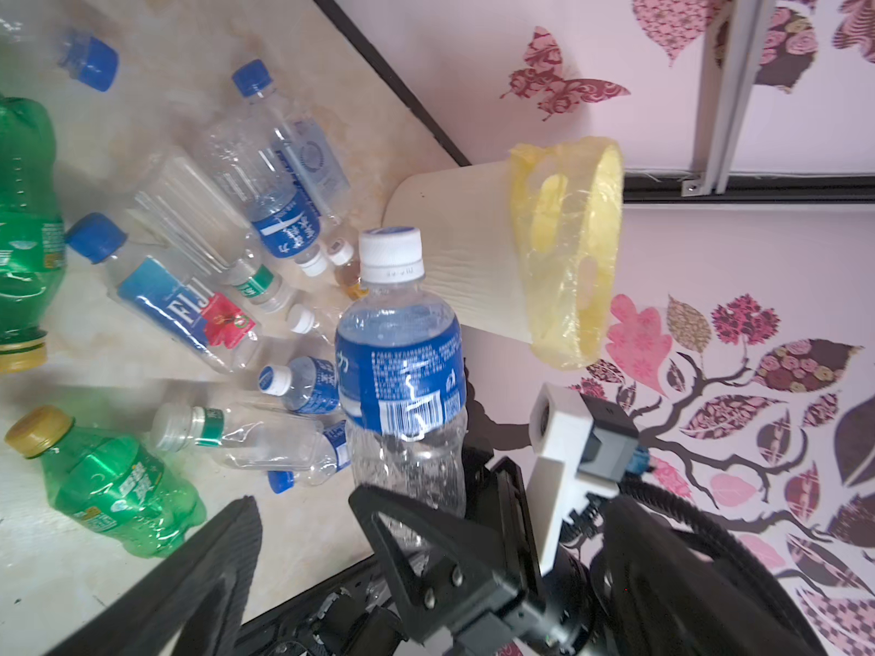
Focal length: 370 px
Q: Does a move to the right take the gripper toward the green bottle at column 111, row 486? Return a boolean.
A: False
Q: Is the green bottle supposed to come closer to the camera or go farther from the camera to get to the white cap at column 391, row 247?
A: Closer
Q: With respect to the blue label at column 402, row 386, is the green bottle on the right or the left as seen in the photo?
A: Left
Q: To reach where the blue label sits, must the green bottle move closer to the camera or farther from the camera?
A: Closer
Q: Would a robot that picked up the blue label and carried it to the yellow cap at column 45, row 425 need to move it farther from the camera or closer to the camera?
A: Farther
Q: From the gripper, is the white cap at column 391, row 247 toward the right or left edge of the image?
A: Left
